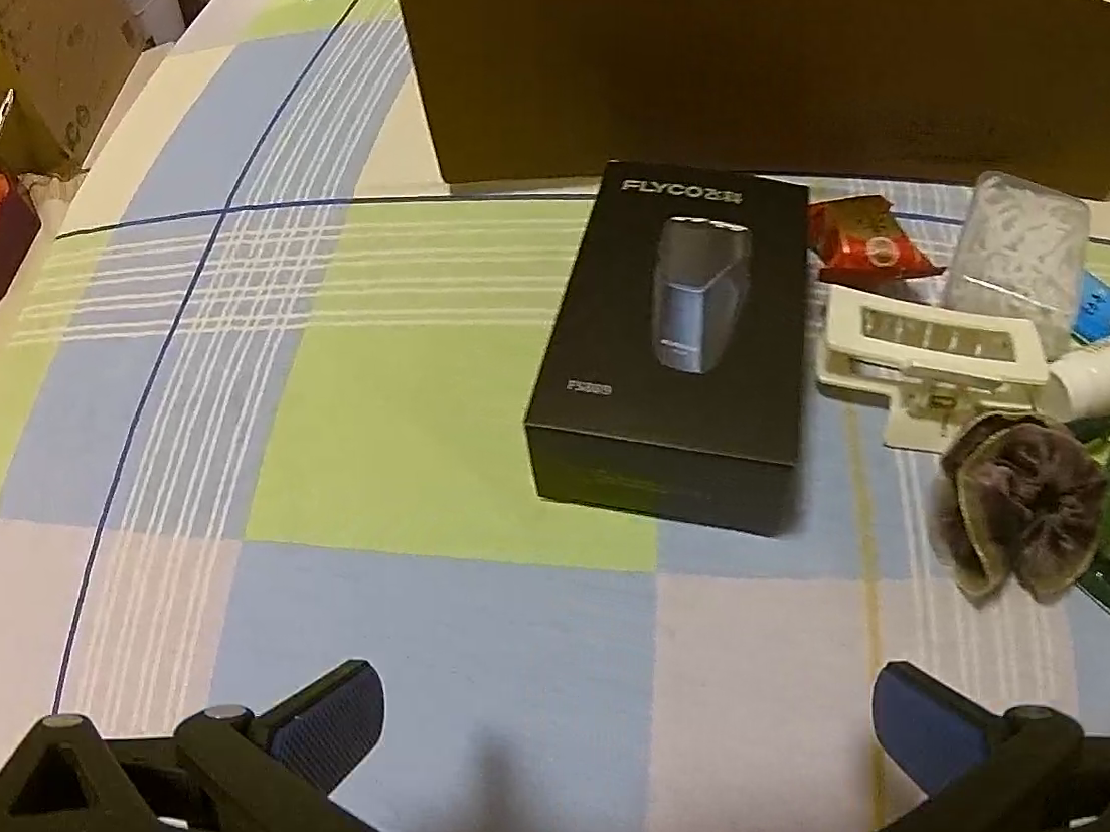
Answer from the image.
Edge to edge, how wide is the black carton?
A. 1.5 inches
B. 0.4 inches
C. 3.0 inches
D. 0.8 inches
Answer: C.
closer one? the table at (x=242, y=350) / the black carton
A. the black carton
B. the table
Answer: A.
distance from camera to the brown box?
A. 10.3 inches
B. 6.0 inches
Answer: A.
